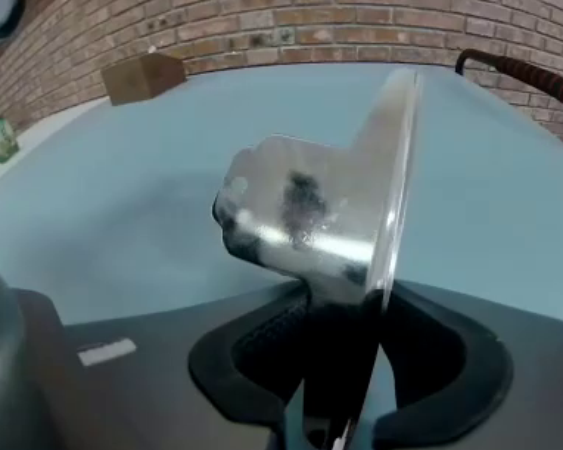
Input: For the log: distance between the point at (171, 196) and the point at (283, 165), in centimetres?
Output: ~16.3 cm
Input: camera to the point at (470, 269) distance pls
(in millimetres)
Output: ~108 mm
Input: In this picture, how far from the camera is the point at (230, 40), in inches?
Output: ~22.4 in
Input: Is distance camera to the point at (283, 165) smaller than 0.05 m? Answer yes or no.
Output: no
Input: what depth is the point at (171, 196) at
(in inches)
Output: ~8.7 in
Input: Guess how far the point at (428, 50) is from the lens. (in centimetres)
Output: ~43.1 cm
